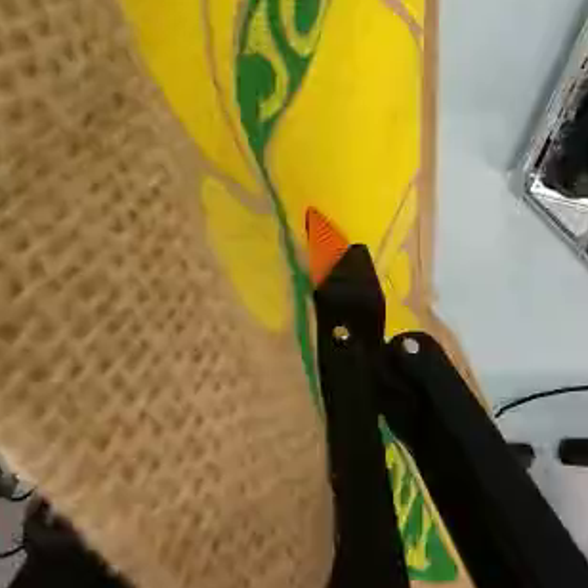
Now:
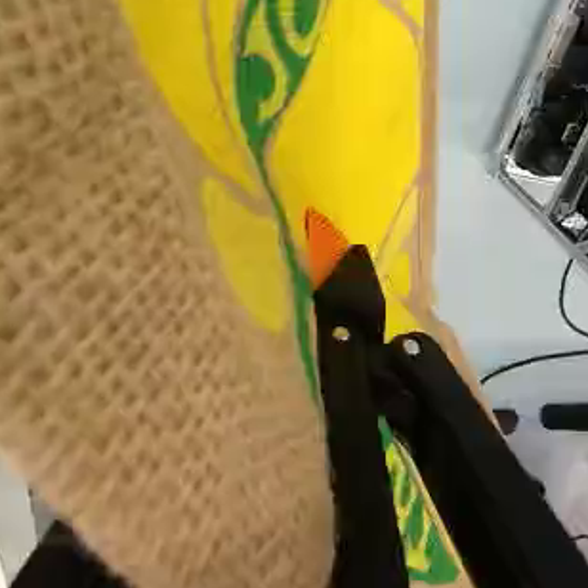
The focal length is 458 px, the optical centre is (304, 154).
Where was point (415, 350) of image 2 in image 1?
on the gripper
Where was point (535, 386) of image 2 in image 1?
[553, 419]
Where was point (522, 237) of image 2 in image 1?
[551, 267]
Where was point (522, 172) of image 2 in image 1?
[550, 193]
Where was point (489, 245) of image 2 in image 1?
[509, 269]
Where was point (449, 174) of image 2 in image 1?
[467, 193]
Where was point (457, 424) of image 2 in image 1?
on the gripper
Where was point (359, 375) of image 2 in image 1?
on the gripper
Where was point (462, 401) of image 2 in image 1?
on the gripper
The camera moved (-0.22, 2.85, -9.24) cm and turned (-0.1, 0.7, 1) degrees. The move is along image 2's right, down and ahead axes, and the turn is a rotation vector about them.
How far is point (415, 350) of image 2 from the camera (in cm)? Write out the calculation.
Match in image 1: it moves with the camera, so can't triangulate
Depth ≈ 12.4 cm
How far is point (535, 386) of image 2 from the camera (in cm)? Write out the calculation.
Match in image 1: (553, 419)
Lens distortion: small
Corrected for the turn = (553, 419) rotated by (0.1, -0.7, -1) degrees = (550, 412)
Shift in y = 412 − 386 = 26 px
Pixels from centre = 412 − 154 = 258 px
Depth = (focal length × move down − pixels from centre × move ahead) / shift = (458 × 2.85 − 258 × (-9.24)) / 26 = (1305.3 − (-2383.92)) / 26 = 3689.22 / 26 = 141.9 cm
